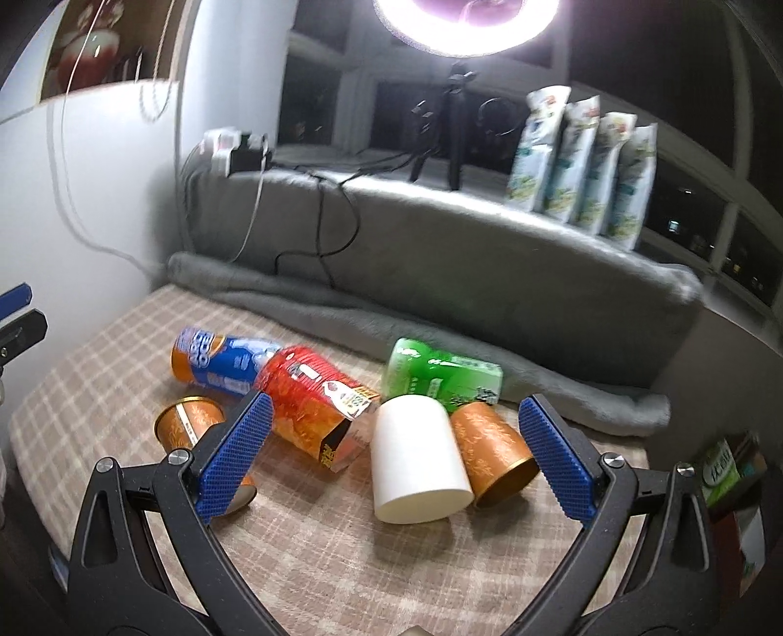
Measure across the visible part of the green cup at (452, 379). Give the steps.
Actual size: about 12.1 cm
Edges: (385, 366), (501, 390)
Apparent size = sqrt((501 - 385)^2 + (390 - 366)^2) = 118 px
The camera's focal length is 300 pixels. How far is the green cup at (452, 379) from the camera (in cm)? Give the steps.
Distance = focal length * actual size / apparent size = 300 * 12.1 / 118 = 30.8 cm
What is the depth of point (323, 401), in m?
0.221
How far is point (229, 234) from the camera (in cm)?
44.8
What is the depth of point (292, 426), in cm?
21.9
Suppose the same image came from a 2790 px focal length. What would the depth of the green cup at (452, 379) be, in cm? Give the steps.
Distance = focal length * actual size / apparent size = 2790 * 12.1 / 118 = 286.1 cm
